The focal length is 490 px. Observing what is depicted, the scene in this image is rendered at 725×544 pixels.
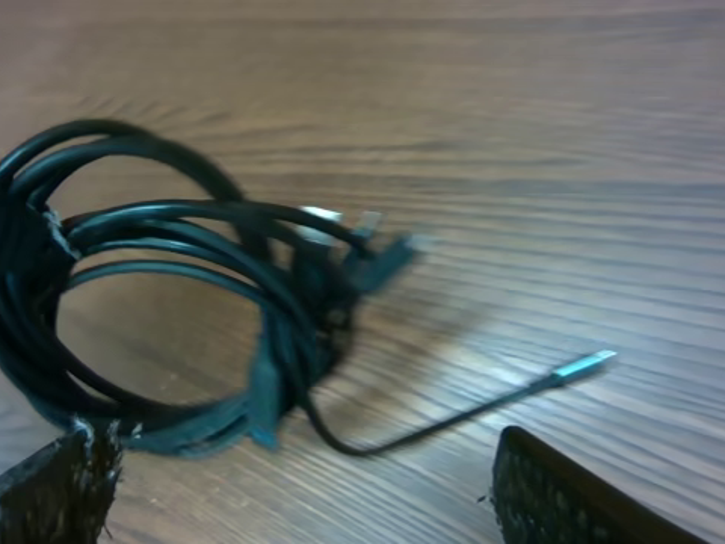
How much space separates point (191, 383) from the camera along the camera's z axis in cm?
32.5

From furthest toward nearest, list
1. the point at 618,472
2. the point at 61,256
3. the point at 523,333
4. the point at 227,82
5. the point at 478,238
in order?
the point at 227,82 → the point at 478,238 → the point at 523,333 → the point at 618,472 → the point at 61,256

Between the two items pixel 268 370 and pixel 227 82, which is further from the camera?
pixel 227 82

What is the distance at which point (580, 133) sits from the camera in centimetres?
29.4

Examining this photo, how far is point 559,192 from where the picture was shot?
0.288m

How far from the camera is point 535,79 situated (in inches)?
12.32

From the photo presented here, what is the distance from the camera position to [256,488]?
291 mm

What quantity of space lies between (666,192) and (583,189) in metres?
0.039

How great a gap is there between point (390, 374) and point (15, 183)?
216 millimetres

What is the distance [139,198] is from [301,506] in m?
0.271

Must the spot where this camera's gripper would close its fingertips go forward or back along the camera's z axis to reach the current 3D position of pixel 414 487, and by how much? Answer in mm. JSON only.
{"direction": "forward", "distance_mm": 171}

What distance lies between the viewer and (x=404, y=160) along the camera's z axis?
325 millimetres

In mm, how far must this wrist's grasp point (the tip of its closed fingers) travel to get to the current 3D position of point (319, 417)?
198

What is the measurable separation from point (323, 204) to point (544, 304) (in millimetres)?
151

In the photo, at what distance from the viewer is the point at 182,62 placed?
42.2 centimetres

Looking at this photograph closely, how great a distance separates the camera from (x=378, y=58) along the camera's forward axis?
0.355 m

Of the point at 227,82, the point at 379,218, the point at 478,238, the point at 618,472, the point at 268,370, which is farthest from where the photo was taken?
the point at 227,82

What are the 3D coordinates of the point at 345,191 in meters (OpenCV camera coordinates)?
(-0.012, -0.054, 0.331)

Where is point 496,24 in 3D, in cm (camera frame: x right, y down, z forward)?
(8.7, -16.3, 33.2)

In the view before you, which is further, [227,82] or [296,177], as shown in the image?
[227,82]

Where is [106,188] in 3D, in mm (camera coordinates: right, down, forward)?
(-224, -73, 407)

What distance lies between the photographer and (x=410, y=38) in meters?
0.351

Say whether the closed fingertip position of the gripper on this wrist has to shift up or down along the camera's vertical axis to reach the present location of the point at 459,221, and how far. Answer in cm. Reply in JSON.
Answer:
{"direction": "up", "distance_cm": 6.5}

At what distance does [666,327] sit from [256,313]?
231mm

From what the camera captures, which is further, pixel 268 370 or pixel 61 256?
pixel 268 370

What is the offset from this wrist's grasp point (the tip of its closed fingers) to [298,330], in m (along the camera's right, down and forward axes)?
(-0.013, -0.014, 0.076)

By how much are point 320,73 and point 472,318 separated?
0.710 feet
